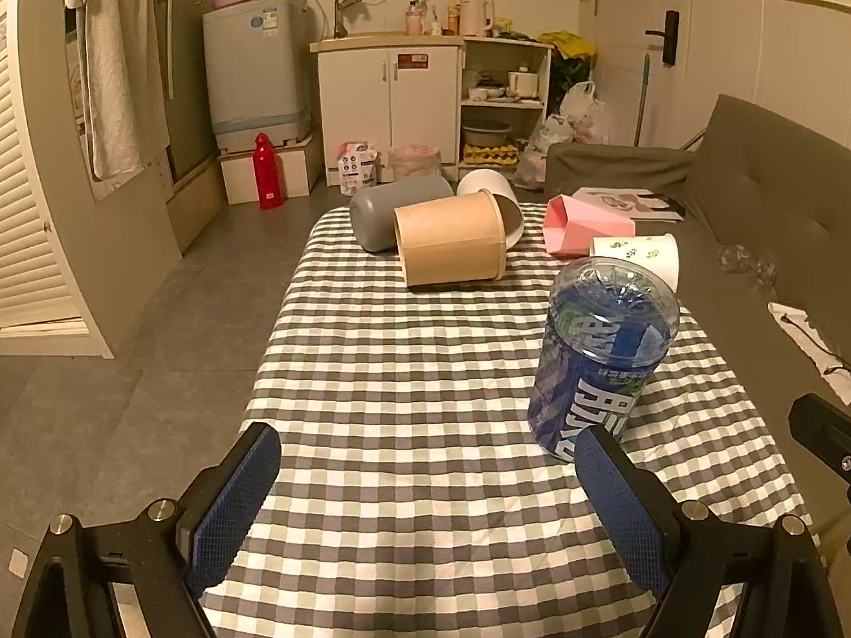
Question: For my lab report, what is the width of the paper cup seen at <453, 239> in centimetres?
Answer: About 9.0 cm.

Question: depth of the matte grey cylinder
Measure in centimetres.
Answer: About 38.7 cm.

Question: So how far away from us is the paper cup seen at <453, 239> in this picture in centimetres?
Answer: About 32.8 cm.

